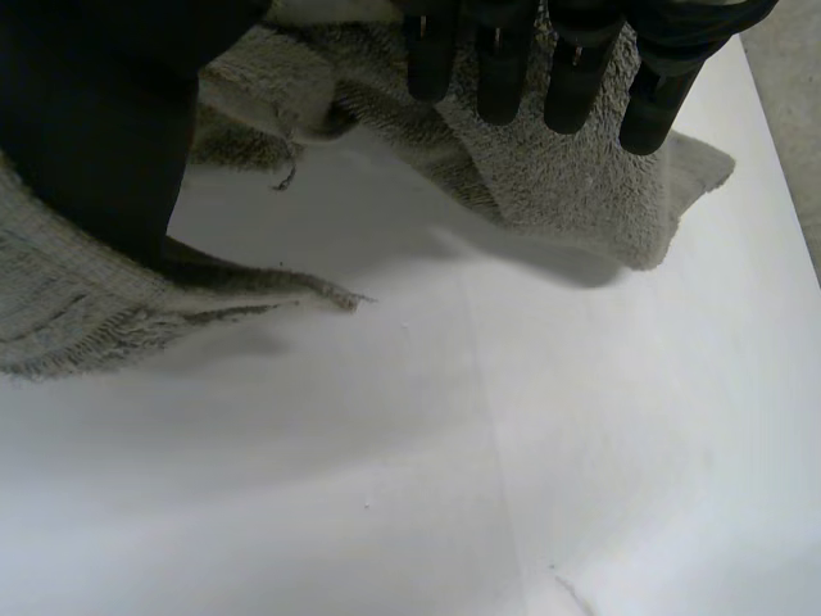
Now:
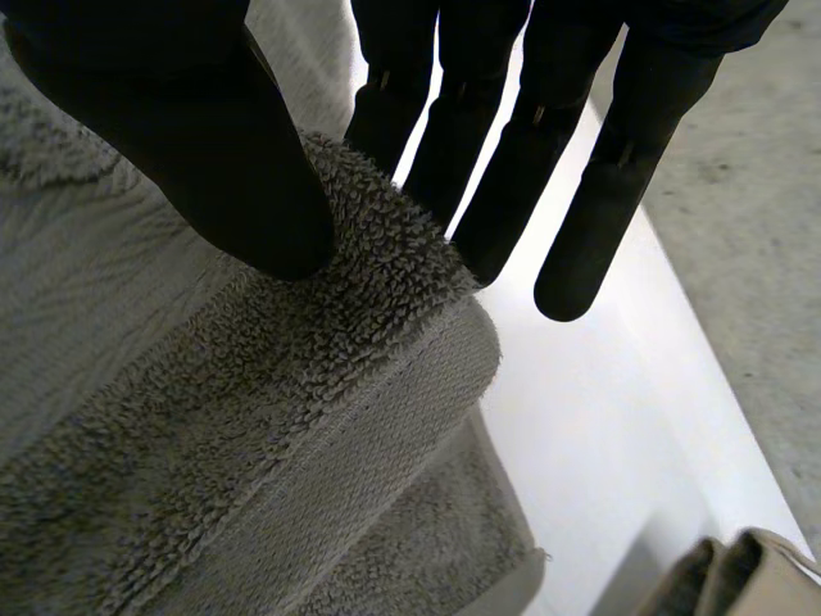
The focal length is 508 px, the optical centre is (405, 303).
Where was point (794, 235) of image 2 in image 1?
out of view
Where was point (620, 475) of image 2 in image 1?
out of view
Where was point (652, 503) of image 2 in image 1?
out of view
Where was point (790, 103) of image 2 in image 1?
out of view
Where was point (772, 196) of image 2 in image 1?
out of view
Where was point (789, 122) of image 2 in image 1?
out of view
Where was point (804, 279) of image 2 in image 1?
out of view
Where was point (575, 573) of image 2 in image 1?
out of view
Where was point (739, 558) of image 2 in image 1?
out of view
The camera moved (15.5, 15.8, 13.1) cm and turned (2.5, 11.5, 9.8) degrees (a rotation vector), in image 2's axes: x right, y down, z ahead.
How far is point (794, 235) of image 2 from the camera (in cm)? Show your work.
Match in image 1: out of view, so can't triangulate
Depth by eye: about 43.8 cm
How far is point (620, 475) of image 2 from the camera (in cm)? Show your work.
Match in image 1: out of view, so can't triangulate
Depth by eye: about 28.3 cm
